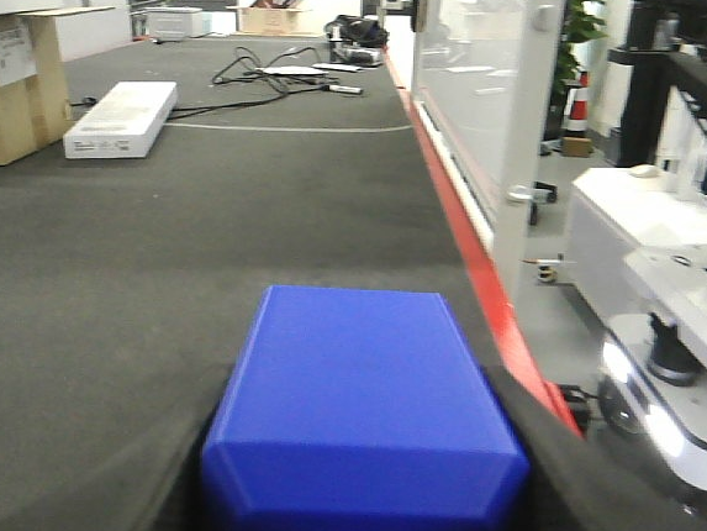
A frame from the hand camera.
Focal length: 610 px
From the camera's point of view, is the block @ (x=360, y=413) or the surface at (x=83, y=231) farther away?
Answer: the surface at (x=83, y=231)
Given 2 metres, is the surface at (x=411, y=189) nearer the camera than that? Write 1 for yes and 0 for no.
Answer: 1
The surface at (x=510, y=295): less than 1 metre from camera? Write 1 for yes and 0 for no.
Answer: 1
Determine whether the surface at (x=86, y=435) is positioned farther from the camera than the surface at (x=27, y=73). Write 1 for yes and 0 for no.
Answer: 0
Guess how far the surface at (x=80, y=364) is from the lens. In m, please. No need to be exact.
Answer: 0.55 metres
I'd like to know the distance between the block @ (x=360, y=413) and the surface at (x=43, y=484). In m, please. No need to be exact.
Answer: 0.42 metres
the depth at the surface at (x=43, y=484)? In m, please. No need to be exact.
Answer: 0.43 metres
